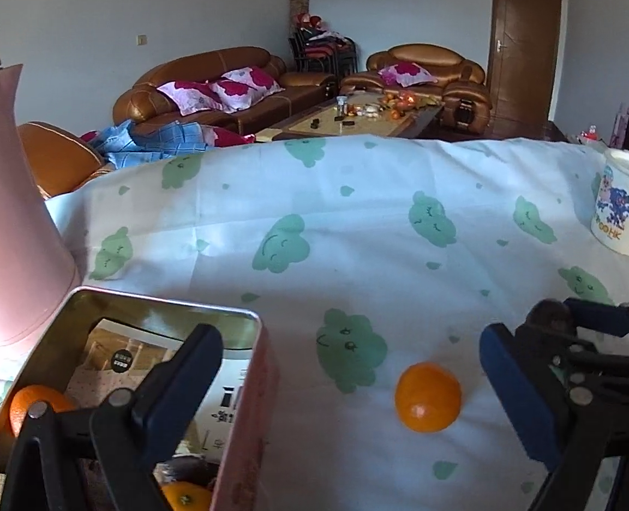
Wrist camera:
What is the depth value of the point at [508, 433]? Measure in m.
around 0.15 m

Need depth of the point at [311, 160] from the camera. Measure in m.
around 0.32 m

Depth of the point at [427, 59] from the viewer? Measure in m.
around 3.04 m

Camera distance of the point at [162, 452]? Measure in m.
around 0.07 m

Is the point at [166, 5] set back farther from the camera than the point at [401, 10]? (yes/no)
no

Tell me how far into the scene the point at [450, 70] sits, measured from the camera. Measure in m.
around 2.96 m

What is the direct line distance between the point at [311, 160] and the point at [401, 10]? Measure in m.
around 4.13 m

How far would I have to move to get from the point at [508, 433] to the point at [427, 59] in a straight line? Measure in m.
around 3.83 m

